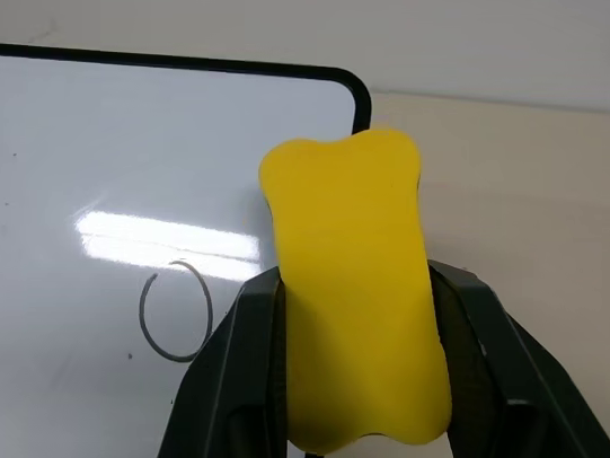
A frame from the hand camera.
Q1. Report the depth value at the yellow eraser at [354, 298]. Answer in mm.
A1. 86 millimeters

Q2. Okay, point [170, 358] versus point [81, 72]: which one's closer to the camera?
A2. Point [170, 358]

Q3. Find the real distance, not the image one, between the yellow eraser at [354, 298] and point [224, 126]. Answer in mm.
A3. 85 millimeters

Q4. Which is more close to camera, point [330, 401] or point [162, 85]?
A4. Point [330, 401]

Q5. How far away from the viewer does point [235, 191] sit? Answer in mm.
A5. 142 millimeters

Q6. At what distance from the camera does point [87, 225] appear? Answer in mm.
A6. 144 millimeters

